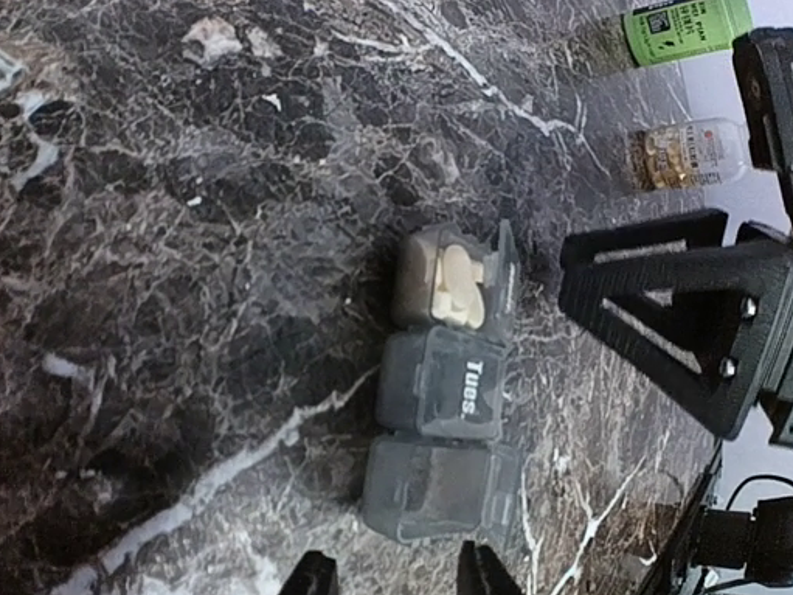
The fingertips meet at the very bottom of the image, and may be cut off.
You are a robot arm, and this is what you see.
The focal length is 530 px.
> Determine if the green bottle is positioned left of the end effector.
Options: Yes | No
No
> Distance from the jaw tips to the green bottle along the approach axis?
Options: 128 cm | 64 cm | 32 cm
32 cm
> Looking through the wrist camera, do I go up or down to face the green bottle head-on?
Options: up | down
up
